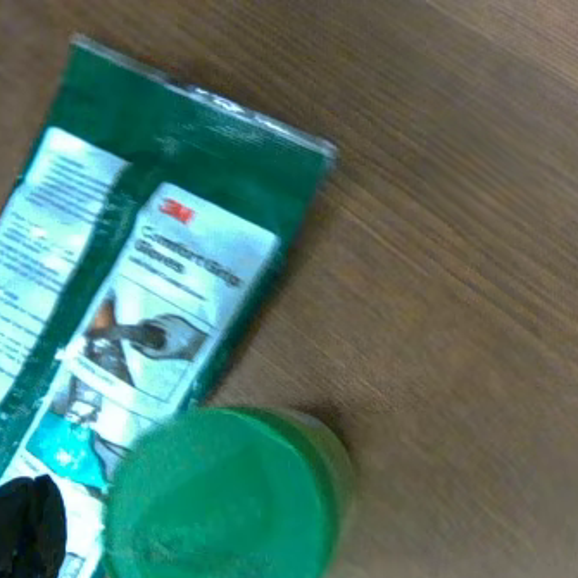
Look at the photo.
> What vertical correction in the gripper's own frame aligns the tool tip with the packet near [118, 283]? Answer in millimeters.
21 millimeters down.
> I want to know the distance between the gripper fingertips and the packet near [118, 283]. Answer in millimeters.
179 millimeters.
